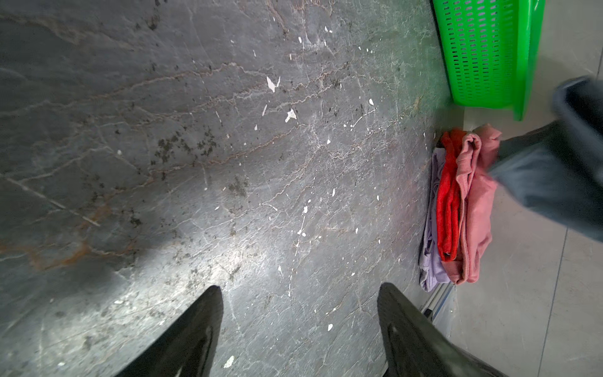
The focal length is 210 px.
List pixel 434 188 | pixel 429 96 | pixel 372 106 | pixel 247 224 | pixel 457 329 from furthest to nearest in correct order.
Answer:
pixel 457 329 → pixel 434 188 → pixel 429 96 → pixel 372 106 → pixel 247 224

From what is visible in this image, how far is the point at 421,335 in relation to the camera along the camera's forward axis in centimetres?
6.5

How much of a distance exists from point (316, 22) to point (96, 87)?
145 millimetres

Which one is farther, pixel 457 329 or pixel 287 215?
pixel 457 329

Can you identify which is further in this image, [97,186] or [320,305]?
[320,305]

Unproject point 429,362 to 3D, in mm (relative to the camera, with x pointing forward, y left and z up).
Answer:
(61, -37, -49)

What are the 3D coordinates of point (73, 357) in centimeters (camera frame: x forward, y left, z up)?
(9.3, 10.0, -7.3)

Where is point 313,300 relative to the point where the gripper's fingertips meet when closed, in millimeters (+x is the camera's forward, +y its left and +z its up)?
(103, -12, -54)

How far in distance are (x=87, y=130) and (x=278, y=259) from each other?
13.0cm

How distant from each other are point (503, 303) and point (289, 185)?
2.252 ft

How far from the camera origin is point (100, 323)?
0.098 metres

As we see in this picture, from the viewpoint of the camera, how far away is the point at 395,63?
0.249m

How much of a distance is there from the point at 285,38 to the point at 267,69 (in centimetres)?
2.7

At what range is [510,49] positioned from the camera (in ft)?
0.911

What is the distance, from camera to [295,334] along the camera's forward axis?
7.32 inches

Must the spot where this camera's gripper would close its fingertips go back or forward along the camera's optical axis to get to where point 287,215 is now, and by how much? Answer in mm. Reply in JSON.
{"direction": "forward", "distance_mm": 71}

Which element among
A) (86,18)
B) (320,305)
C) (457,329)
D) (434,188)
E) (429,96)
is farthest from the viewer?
(457,329)

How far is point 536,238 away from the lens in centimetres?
45.9

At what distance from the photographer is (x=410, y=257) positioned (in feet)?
1.142

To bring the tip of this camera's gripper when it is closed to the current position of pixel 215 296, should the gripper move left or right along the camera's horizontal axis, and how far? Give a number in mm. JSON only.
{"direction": "left", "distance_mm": 36}

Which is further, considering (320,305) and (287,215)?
(320,305)

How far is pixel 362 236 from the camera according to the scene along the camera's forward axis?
242mm

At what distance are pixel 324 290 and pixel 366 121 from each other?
0.166 m

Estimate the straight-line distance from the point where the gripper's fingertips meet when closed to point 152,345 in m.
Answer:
0.054

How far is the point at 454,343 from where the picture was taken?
2.063 ft

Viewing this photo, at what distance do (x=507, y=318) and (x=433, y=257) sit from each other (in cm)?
37.0

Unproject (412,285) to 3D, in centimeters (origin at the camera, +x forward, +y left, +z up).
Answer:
(36.9, -19.5, -17.3)
